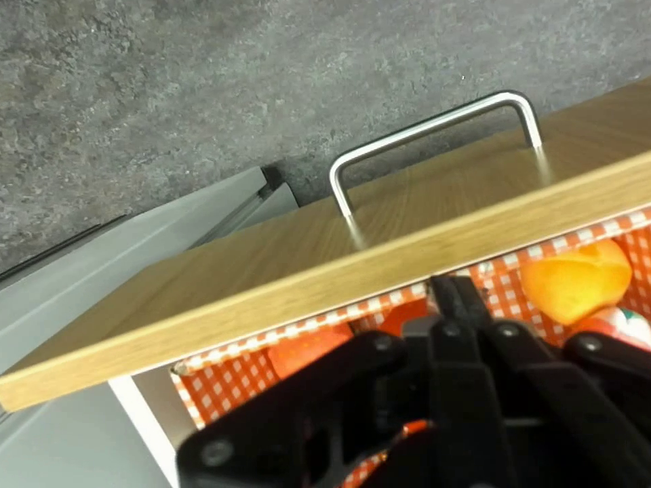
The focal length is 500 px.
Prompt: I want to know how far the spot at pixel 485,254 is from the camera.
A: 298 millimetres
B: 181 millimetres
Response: B

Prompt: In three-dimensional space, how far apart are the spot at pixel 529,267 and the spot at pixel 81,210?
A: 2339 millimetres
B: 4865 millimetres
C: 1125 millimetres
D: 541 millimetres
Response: C

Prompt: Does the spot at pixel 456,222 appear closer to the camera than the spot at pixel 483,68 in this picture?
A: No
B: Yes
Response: B

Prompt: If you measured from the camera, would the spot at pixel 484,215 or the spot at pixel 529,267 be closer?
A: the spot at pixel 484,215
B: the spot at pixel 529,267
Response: A

